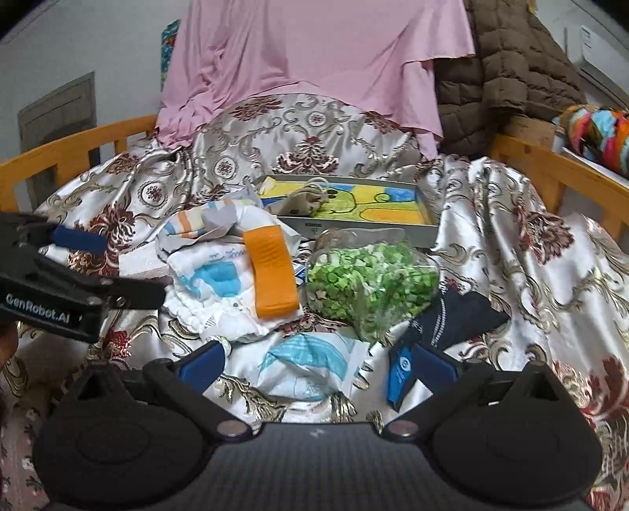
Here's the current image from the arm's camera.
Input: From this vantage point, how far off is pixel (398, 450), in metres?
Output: roughly 0.049m
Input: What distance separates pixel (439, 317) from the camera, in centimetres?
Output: roughly 25.8cm
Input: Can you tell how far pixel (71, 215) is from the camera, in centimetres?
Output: roughly 31.4cm
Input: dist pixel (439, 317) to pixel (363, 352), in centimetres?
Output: roughly 9.2cm
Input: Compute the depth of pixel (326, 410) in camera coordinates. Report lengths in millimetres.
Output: roughly 171mm
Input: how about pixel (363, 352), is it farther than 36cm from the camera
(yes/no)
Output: no
